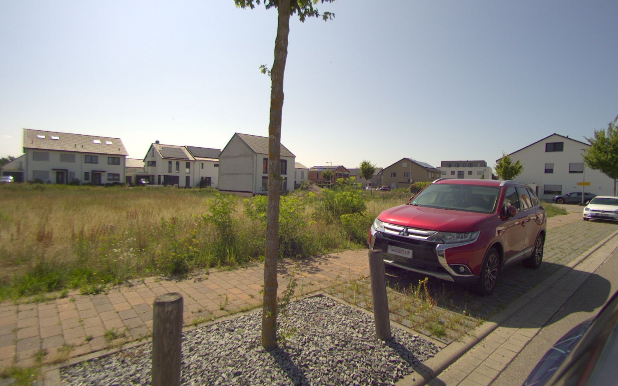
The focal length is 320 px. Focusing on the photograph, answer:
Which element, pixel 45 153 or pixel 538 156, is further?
pixel 45 153

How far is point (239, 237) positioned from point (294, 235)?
4.00 ft

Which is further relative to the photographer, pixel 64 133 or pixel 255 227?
pixel 64 133

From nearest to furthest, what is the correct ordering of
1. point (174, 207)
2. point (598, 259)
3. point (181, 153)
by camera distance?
point (598, 259), point (174, 207), point (181, 153)

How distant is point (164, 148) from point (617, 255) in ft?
231

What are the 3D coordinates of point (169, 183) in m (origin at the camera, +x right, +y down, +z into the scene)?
(-27.39, -1.06, 64.53)

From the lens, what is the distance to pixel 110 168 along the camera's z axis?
189 feet

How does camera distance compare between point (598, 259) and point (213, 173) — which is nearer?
point (598, 259)

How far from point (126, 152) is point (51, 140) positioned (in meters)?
11.2

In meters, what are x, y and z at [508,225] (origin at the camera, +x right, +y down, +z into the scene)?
(3.09, 0.53, 4.86)

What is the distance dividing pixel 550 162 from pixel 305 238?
50214 millimetres

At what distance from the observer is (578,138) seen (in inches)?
1645

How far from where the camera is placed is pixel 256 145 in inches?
2024

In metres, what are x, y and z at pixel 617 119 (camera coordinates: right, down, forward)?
(21.31, -4.58, 21.77)

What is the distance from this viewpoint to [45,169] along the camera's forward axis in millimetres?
51614

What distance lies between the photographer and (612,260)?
727 cm

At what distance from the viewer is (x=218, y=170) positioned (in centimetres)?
5751

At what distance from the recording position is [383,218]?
505 centimetres

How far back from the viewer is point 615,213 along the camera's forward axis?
17.2m

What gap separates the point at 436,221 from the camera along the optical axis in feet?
14.6

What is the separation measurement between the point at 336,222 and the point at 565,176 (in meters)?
48.5

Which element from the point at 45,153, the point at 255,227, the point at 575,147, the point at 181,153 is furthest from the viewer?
the point at 181,153

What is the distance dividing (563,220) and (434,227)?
16546mm
